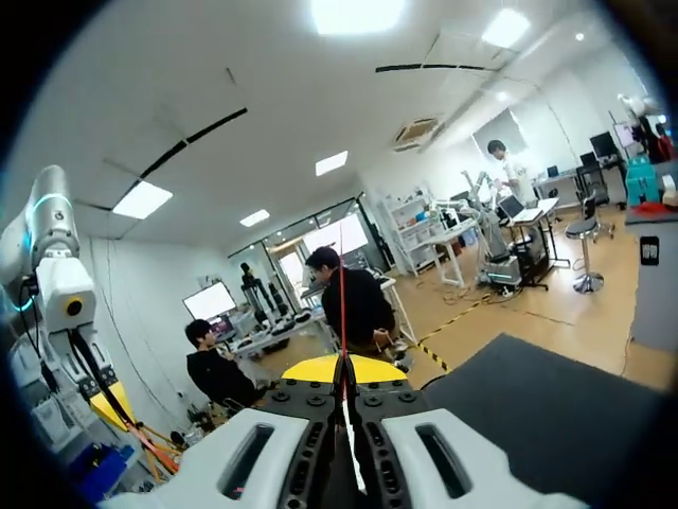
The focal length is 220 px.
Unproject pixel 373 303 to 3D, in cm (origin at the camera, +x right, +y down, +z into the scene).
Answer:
(20.1, 31.0, 154.1)

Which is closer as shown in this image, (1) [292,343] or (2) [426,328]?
(2) [426,328]

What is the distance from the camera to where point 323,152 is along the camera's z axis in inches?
121.21

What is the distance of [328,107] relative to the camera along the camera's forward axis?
6.545 ft

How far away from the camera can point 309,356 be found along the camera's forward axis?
3.019 m

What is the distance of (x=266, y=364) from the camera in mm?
3284

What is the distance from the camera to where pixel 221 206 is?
10.344ft

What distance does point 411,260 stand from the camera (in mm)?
4600

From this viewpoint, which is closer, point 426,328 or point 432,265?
point 426,328

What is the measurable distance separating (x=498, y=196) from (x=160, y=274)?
16.868 feet

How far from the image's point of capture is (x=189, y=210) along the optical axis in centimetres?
260.8

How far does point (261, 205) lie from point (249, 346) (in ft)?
9.857

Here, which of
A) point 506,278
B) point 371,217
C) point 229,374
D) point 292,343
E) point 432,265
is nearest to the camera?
point 229,374

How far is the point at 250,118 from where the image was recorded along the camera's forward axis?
5.246 ft

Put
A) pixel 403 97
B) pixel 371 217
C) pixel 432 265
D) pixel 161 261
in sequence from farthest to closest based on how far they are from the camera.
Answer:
1. pixel 371 217
2. pixel 432 265
3. pixel 161 261
4. pixel 403 97

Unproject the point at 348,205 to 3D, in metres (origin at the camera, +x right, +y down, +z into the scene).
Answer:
(0.086, -1.450, 5.850)

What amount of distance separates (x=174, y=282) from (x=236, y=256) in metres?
2.703

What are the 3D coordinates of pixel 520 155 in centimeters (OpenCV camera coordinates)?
(409.7, -242.5, 355.9)

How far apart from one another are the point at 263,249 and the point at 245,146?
12.919 ft

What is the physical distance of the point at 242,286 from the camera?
3945mm

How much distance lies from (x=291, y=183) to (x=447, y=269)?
10.698 ft

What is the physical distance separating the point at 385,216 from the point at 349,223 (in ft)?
9.215

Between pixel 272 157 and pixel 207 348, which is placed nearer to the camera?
pixel 207 348
